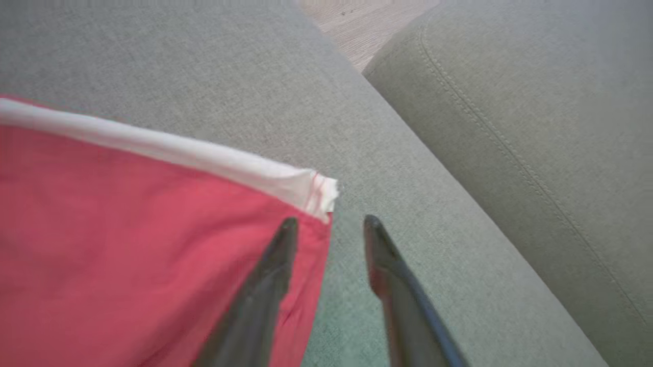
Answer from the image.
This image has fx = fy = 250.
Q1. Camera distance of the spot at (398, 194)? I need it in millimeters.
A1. around 176 millimeters

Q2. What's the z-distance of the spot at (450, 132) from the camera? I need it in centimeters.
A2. around 28.3 centimeters

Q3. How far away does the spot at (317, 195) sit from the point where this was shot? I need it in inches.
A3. around 5.8 inches

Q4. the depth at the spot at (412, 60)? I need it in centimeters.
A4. around 29.0 centimeters

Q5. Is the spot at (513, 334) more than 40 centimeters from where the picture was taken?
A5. no

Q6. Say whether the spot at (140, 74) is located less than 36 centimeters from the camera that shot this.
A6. yes

